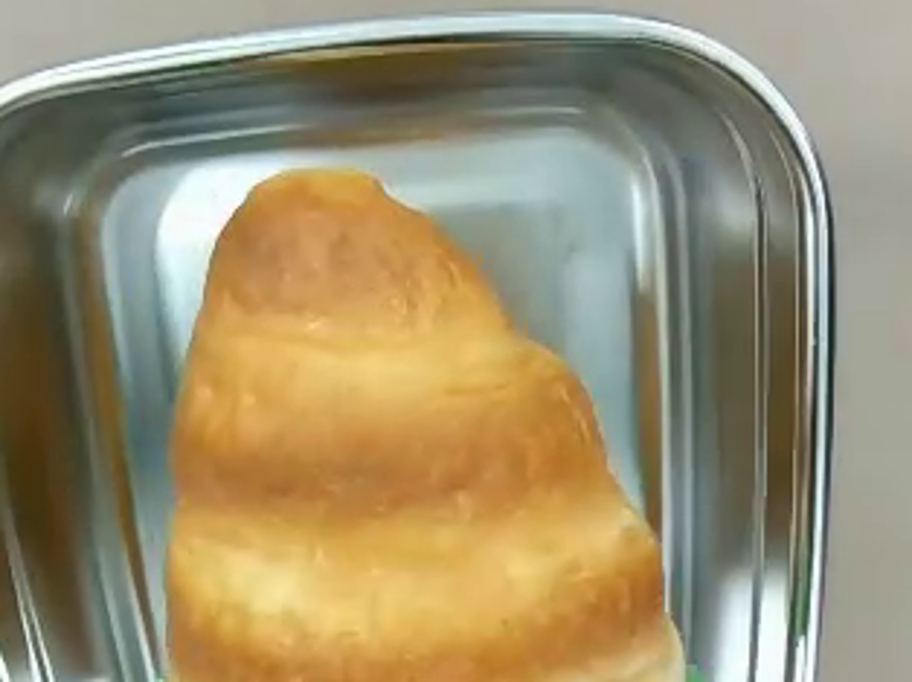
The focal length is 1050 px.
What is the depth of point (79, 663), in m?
0.18
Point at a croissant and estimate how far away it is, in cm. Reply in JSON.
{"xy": [405, 610], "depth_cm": 10.1}
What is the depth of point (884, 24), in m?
0.18
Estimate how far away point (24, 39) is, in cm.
17.5
